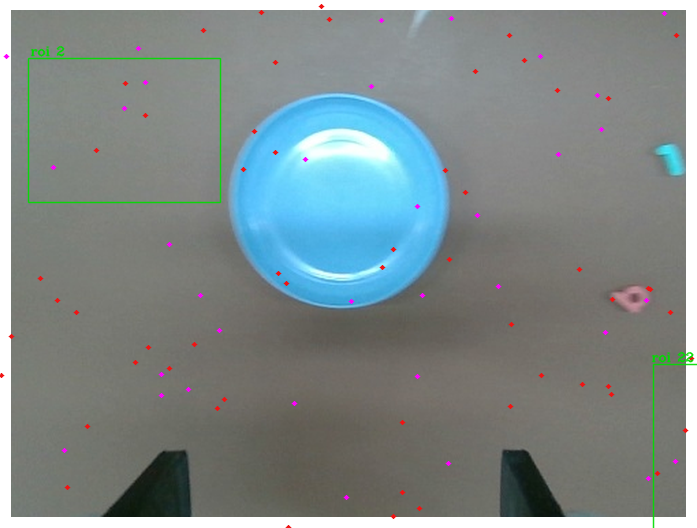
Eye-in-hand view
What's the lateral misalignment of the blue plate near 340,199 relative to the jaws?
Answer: left: 28 millimeters
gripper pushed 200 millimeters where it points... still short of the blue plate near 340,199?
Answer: yes
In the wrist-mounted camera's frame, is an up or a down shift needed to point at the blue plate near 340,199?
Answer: up
